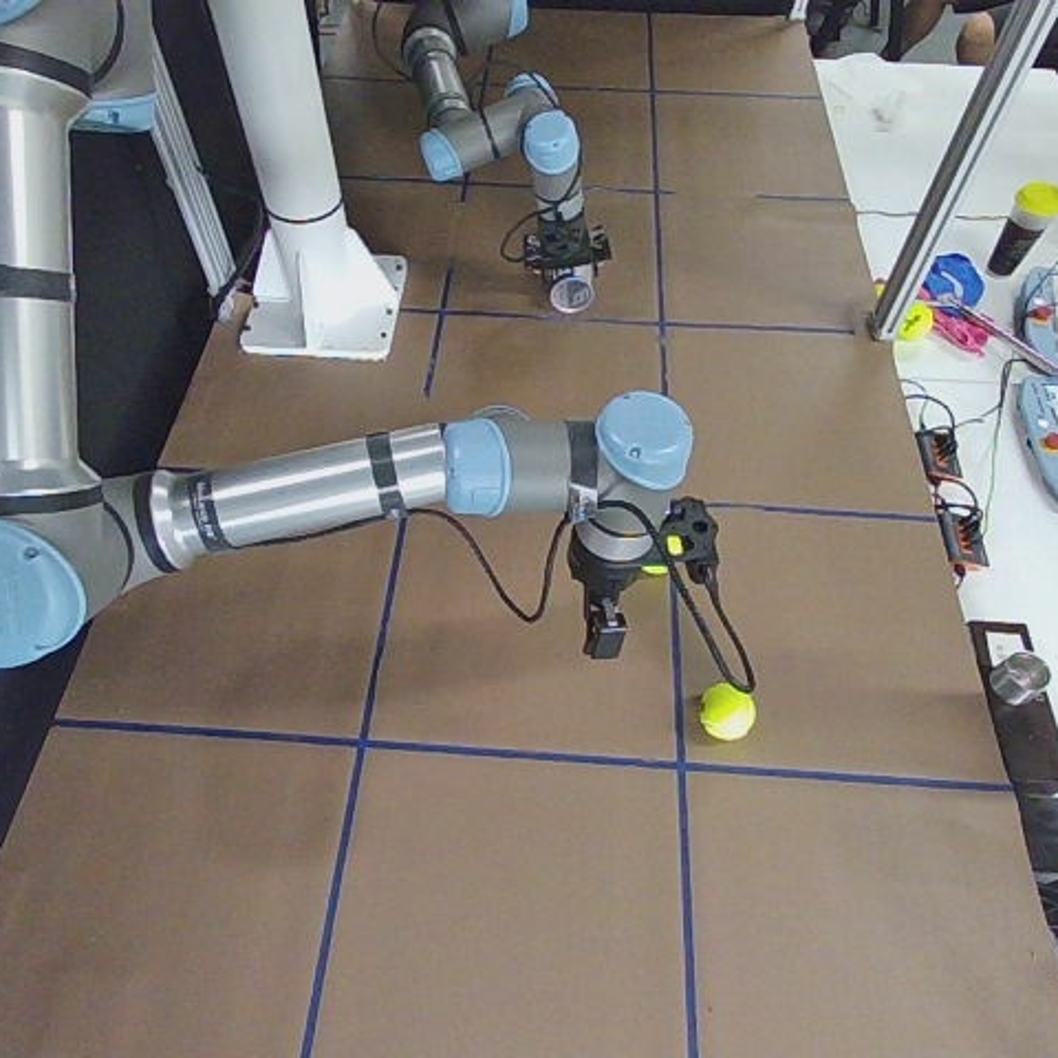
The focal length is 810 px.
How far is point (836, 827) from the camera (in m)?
0.964
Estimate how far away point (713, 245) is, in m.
1.589
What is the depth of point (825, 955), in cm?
88.5
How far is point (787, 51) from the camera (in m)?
2.049
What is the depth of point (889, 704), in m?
1.051
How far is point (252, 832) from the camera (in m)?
0.960
